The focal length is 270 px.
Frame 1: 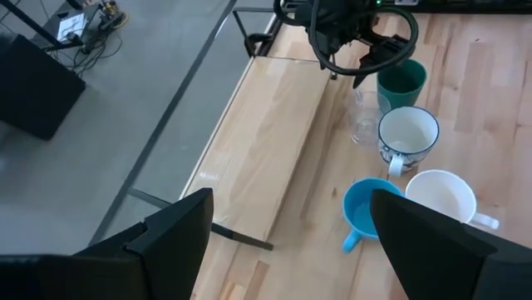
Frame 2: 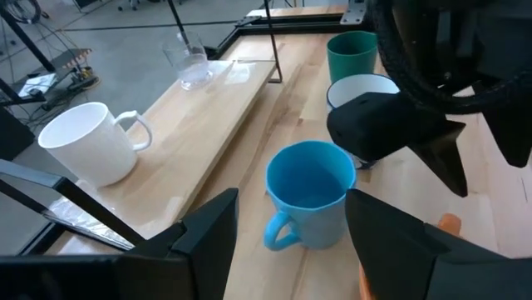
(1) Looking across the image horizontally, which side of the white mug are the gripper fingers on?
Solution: right
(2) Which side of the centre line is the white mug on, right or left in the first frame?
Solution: right
